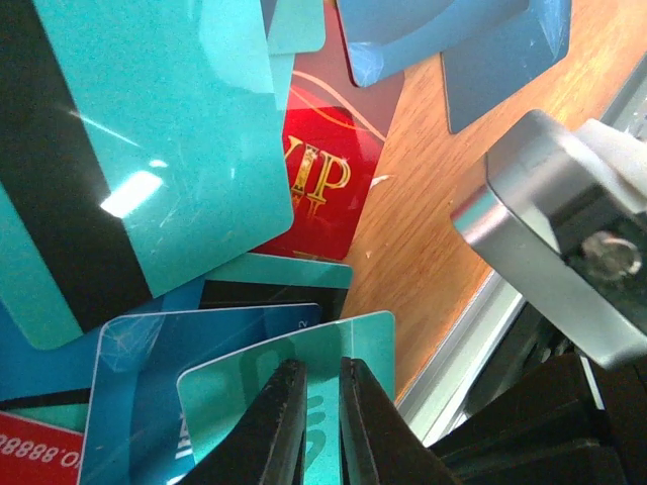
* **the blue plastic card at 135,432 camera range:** 7.9 cm.
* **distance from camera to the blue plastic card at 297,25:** 7.8 cm.
